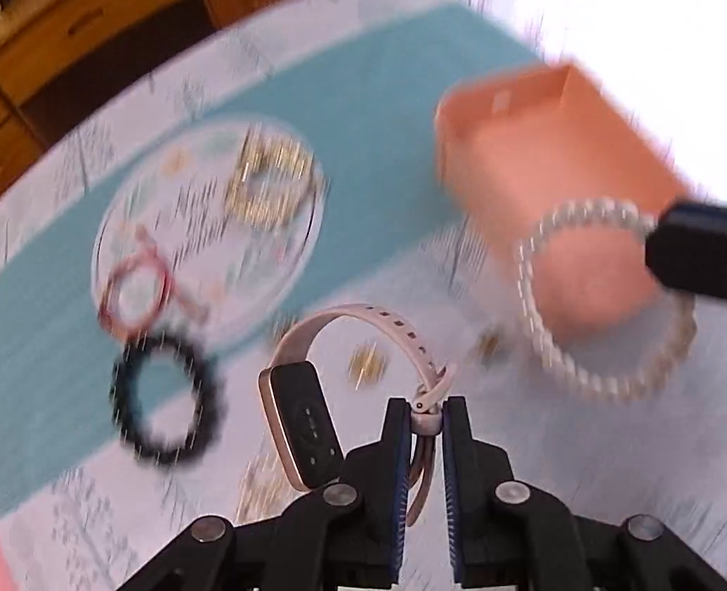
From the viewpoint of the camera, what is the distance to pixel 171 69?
0.388 metres

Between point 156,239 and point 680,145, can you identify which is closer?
point 156,239

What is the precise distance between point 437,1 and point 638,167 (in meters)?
0.286

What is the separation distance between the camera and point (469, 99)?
258 mm

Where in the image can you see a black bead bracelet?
(169, 398)

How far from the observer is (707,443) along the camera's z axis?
7.28 inches

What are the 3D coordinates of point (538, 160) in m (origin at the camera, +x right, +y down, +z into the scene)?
(0.119, -0.095, 0.271)

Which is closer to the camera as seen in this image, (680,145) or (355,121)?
(355,121)

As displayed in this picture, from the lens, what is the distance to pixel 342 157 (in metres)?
0.299

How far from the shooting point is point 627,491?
7.36 inches

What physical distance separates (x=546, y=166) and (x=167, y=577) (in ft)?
0.981

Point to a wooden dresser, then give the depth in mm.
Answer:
(109, 12), 624 mm

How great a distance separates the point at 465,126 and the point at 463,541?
0.272 metres

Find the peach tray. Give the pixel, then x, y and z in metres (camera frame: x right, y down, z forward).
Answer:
[552, 159], at (0.130, -0.096, 0.270)

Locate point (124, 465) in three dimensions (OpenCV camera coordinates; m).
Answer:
(-0.160, 0.109, 0.236)

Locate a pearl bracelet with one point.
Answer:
(601,307)

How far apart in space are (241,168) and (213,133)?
0.057 m

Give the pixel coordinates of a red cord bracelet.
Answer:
[138,293]

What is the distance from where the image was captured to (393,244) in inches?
10.45

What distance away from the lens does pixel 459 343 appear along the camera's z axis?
23.5 cm

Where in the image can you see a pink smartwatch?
(327, 398)

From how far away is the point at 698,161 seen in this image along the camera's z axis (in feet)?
1.213
